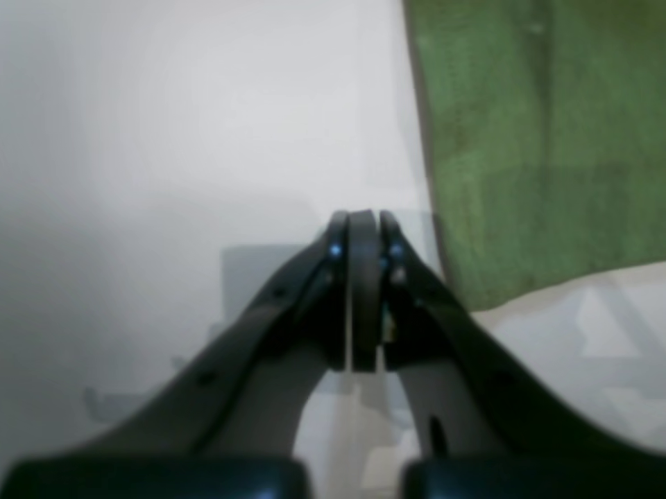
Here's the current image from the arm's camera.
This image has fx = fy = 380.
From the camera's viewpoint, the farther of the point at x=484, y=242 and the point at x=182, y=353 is the point at x=182, y=353.
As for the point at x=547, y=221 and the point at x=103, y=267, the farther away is the point at x=103, y=267.
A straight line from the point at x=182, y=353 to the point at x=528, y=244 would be 14.0 cm long.
